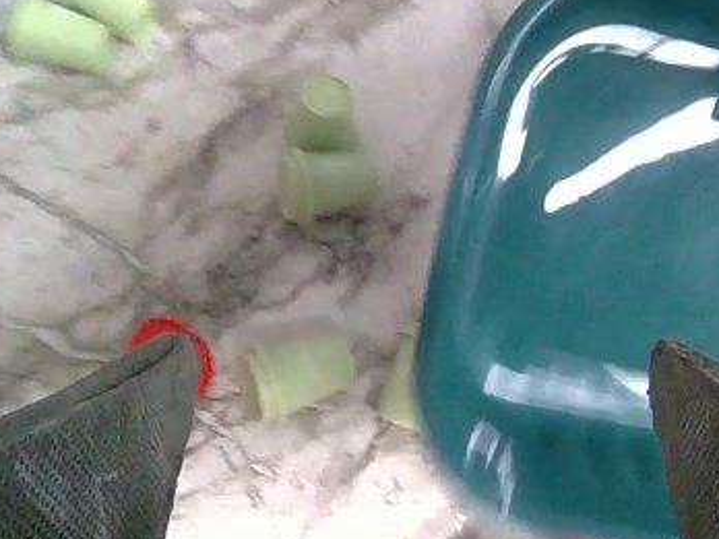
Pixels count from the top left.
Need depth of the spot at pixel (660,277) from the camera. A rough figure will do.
about 25 centimeters

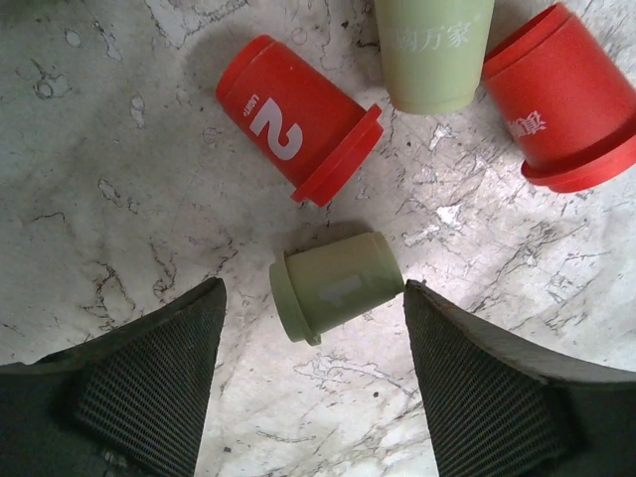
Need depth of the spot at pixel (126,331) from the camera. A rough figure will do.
about 9 centimeters

